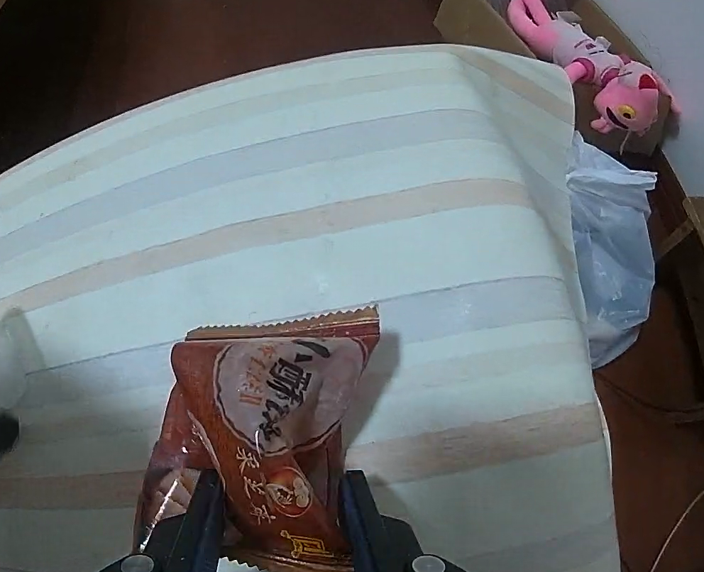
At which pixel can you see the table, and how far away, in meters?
(285,173), 0.168 meters

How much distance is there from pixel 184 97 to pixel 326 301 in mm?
130

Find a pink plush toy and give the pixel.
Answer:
[590,45]

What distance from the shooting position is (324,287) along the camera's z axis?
15.0 centimetres

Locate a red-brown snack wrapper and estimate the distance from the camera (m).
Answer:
[278, 414], 0.101 m

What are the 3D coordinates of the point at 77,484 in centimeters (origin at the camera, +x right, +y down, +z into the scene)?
(-10.2, 7.1, 12.8)

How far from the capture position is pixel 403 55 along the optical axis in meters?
0.191

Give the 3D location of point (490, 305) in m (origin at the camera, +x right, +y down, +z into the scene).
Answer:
(0.047, 0.005, 0.144)

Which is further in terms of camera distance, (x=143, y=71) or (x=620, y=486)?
(x=143, y=71)

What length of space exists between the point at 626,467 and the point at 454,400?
57.2 centimetres

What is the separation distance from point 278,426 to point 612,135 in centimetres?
63.5

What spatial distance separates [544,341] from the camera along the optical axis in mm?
138

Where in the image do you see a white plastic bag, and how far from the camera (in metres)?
[612,258], 0.523 metres

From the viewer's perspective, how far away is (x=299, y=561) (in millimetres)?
87

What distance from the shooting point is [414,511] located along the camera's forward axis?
121 millimetres

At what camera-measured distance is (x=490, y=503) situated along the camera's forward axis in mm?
121

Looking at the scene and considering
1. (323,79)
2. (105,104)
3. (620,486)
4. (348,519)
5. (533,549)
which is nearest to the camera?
(348,519)

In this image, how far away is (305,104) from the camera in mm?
182

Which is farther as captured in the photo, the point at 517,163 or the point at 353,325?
the point at 517,163

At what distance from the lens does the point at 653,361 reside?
561 millimetres

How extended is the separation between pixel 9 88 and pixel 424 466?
150.4 centimetres
